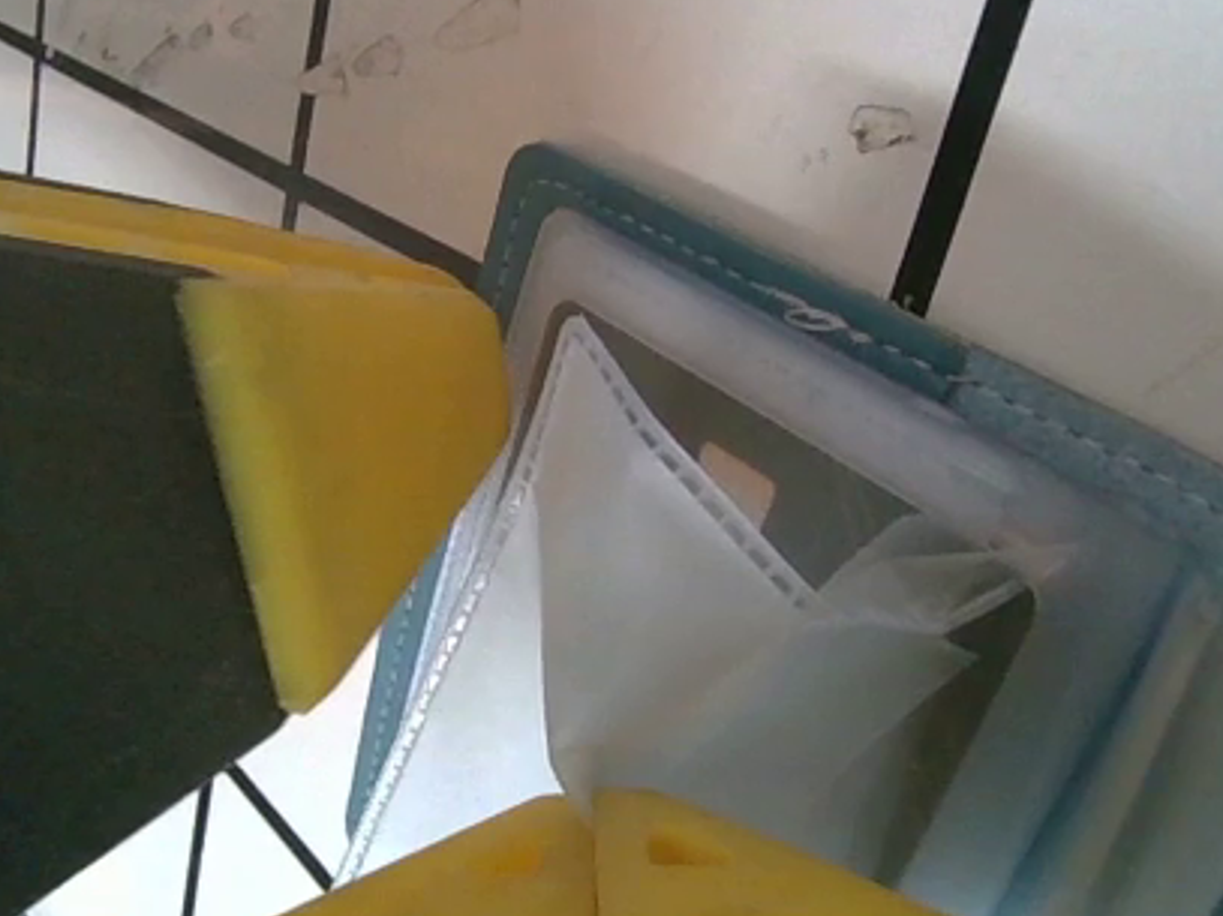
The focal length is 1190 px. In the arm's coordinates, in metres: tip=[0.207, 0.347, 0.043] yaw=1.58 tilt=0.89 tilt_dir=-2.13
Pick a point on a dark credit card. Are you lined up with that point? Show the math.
Dark credit card: at (794, 506)
Spot straight below the gripper: (730, 803)
Gap right in the image ≈ -0.001 m
Gap up in the image ≈ 0.026 m
Image right, in the arm's axes = (cos(yaw), sin(yaw)) = (cos(1.58), sin(1.58)) = (-0.009, 1.000)
Image up, in the arm's axes = (-sin(yaw), cos(yaw)) = (-1.000, -0.009)
Move = gap right × image right + gap up × image up = -0.001 × (-0.009, 1.000) + 0.026 × (-1.000, -0.009) = (-0.026, -0.001) m
New position = tip + move = (0.207, 0.347) + (-0.026, -0.001) = (0.181, 0.346) m
Distance to move = √((-0.026)² + (-0.001)²) = 0.026 m
Lined up (within 0.02 m)? 0.026 ≥ 0.02, so no
